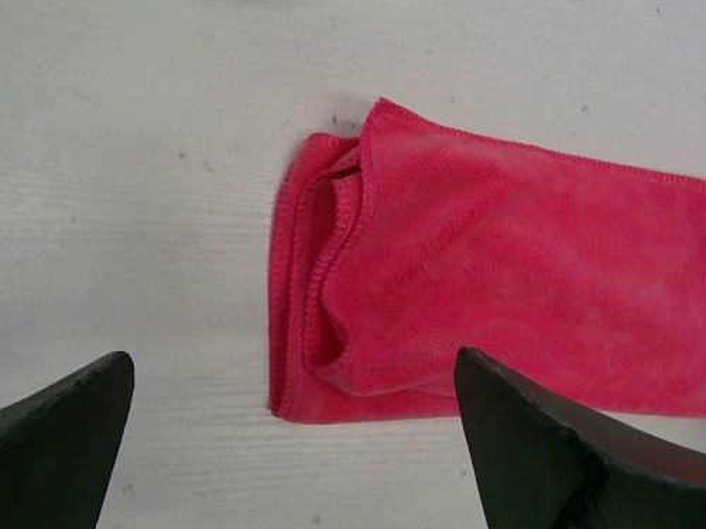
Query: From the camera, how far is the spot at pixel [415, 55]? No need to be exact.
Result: 29 cm.
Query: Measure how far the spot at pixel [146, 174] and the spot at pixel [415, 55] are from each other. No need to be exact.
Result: 15 cm.
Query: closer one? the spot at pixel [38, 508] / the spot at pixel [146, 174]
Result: The spot at pixel [38, 508].
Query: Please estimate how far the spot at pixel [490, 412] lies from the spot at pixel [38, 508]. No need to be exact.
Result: 9 cm.
